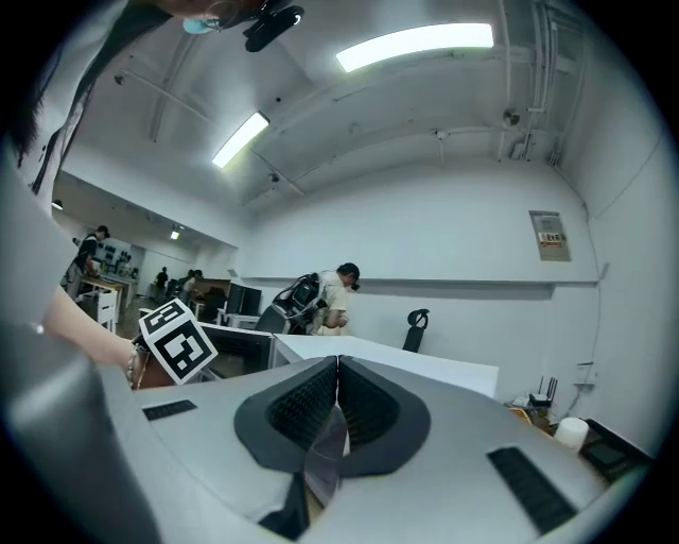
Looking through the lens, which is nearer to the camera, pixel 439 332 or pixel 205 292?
pixel 439 332

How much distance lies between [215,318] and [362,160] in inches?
159.26

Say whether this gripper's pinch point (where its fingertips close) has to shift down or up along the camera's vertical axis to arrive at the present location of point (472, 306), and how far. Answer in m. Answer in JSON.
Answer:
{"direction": "down", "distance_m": 0.266}

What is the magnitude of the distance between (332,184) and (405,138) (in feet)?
4.36

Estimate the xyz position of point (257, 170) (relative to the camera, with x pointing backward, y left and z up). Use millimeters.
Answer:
(-2440, 1514, 1877)

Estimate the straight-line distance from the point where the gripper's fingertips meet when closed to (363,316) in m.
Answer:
1.78

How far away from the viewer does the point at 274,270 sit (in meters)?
2.70

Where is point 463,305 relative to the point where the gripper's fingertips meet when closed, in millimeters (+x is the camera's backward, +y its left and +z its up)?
(-1204, -1196, -259)

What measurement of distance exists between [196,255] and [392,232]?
19.924ft

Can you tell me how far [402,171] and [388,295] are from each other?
164.1 centimetres

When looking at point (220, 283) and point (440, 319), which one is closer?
point (440, 319)

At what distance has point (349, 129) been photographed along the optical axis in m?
1.65

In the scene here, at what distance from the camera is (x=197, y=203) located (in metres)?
2.51

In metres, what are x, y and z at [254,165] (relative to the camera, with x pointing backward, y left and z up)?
(-2.318, 1.523, 1.913)

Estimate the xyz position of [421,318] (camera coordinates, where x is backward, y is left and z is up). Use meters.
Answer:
(-1.209, -0.671, -0.370)

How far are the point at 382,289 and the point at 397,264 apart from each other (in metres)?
0.33

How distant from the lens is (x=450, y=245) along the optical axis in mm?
1401

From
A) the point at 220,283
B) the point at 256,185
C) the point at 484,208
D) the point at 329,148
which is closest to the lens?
the point at 484,208

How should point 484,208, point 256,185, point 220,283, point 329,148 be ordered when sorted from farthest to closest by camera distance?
1. point 220,283
2. point 256,185
3. point 329,148
4. point 484,208

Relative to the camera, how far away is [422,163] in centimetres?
172.6

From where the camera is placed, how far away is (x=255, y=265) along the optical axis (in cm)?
306.9

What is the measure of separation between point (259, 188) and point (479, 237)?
12.337ft

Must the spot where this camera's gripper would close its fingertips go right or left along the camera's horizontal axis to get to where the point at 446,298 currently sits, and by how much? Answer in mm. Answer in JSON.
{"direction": "right", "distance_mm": 1057}

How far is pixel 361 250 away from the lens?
1.92 meters

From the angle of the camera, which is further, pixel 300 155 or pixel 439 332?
pixel 300 155

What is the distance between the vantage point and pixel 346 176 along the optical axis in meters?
2.24

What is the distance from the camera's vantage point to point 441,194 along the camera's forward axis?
5.022ft
